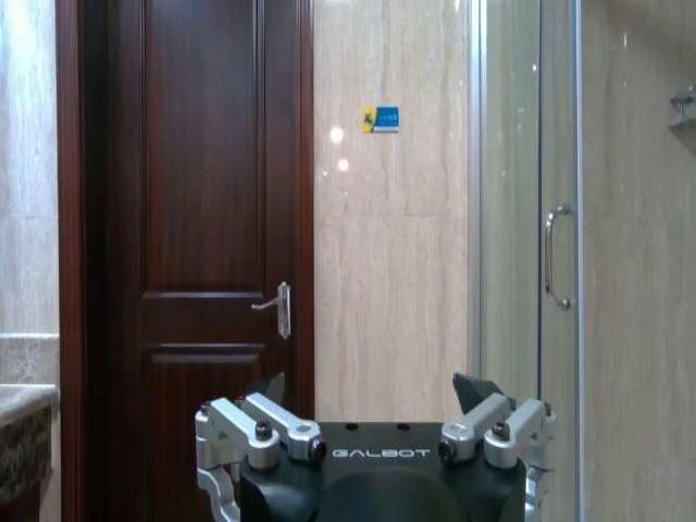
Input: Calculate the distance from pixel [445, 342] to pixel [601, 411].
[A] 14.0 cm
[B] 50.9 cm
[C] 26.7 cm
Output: B
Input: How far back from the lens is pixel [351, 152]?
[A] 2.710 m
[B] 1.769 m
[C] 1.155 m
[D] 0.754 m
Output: C
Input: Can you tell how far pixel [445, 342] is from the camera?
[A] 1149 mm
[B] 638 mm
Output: A
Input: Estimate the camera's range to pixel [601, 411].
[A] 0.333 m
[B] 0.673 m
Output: B
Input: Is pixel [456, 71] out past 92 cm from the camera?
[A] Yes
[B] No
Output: A
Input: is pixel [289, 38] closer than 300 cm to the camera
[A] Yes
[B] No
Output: A
